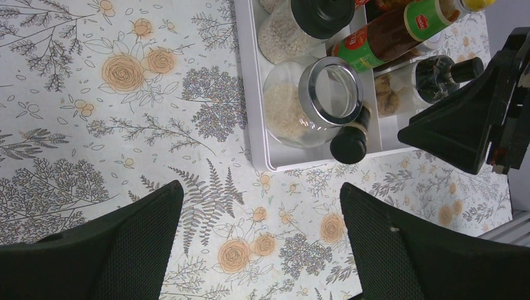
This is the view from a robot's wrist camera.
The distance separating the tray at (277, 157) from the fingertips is 201 mm.
